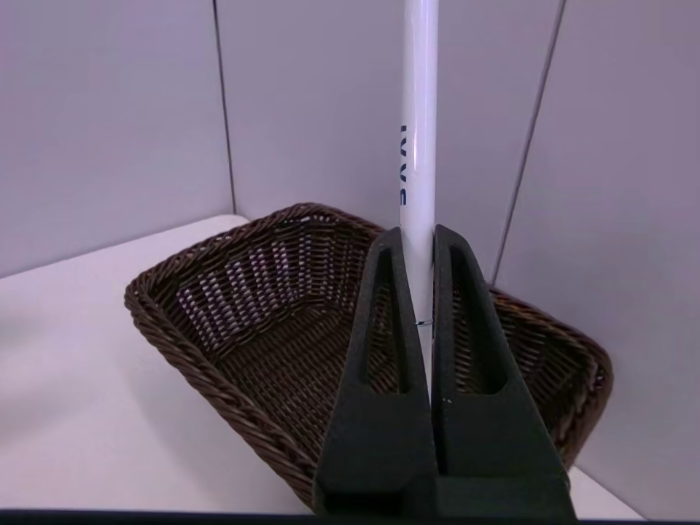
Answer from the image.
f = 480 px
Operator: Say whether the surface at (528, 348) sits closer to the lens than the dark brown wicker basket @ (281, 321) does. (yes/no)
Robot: yes
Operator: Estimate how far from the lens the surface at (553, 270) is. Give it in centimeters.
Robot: Depth: 30.8cm.
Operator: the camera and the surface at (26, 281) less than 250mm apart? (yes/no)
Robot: no
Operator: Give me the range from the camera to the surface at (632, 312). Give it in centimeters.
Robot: Roughly 27.4cm from the viewpoint.
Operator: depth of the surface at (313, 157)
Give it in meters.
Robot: I'd estimate 0.485m.
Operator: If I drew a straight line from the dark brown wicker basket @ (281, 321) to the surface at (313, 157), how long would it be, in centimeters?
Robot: Around 16.8cm.
